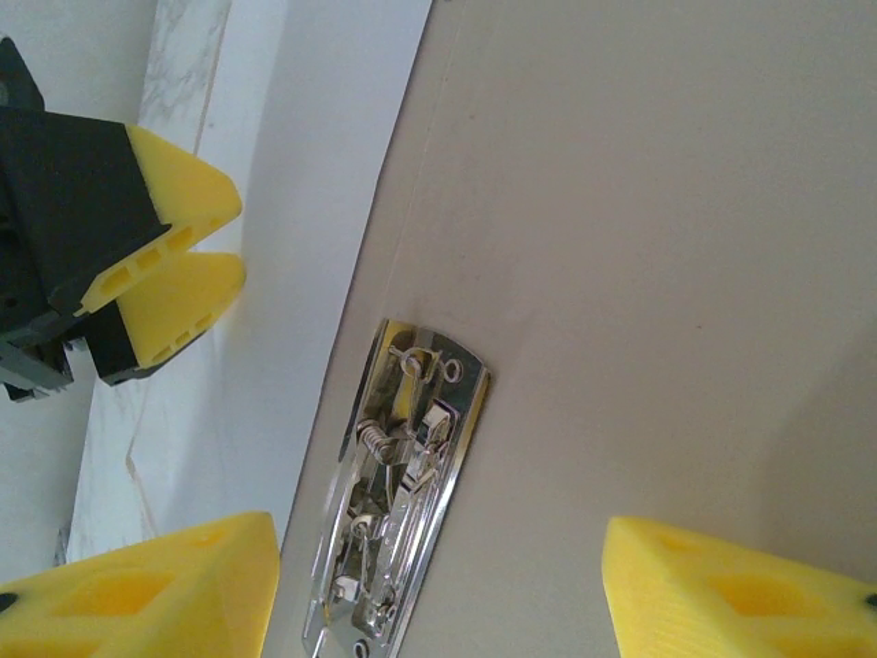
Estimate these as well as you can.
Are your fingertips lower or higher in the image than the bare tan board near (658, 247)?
Lower.
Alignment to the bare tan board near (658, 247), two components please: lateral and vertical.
Right: 4 cm; up: 4 cm.
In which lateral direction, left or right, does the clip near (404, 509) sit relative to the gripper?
Left.
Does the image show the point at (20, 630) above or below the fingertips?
Below.
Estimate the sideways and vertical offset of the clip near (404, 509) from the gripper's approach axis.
Left: 1 cm; down: 3 cm.
